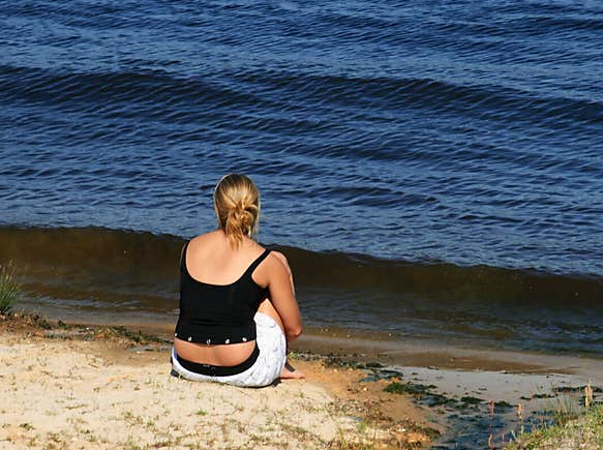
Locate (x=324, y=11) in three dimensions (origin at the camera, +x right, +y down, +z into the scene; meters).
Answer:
(0.45, -4.18, 45.55)

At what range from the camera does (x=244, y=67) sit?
131 feet

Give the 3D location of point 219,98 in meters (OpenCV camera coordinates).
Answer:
(-1.31, -2.03, 37.29)

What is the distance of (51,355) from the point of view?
17531mm

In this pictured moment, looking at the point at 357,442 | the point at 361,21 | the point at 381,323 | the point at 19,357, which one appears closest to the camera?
the point at 357,442

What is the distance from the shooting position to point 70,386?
15682 millimetres

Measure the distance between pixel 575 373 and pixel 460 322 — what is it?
3345 millimetres

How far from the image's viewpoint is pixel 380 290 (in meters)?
24.3

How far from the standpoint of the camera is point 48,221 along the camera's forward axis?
27.1 meters

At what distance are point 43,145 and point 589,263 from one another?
37.2 ft

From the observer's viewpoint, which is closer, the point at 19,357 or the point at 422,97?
the point at 19,357

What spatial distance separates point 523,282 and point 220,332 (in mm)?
9492

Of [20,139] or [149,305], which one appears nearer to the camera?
[149,305]

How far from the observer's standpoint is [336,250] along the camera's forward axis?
83.5 feet

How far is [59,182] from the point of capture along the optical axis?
30.4 meters

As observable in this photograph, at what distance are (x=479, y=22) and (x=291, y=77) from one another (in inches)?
247

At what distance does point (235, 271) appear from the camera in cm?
1461

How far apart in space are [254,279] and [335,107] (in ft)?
71.8

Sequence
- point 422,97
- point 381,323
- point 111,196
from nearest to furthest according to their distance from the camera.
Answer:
point 381,323
point 111,196
point 422,97

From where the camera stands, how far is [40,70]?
40030 millimetres

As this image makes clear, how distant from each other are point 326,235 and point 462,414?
9.83m

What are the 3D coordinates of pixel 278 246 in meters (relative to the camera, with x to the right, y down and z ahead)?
(-0.25, 0.24, 25.83)

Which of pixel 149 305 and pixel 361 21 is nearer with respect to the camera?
pixel 149 305
